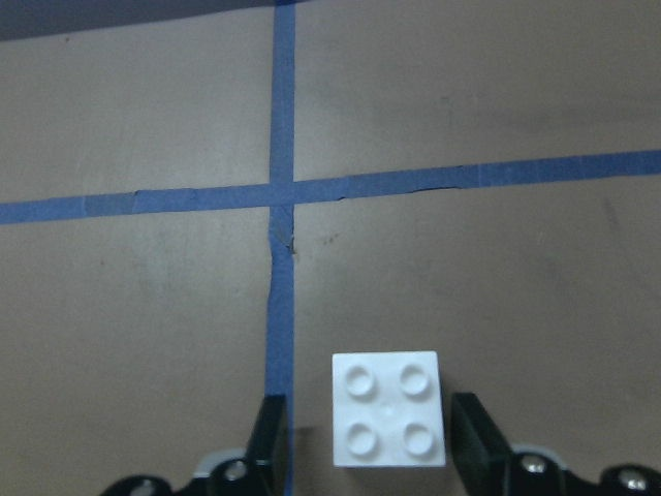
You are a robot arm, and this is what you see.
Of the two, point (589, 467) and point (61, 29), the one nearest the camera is point (589, 467).
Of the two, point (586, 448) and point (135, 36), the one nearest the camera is point (586, 448).
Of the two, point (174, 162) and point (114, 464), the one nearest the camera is point (114, 464).
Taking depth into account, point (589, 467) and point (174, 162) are 19 cm apart.
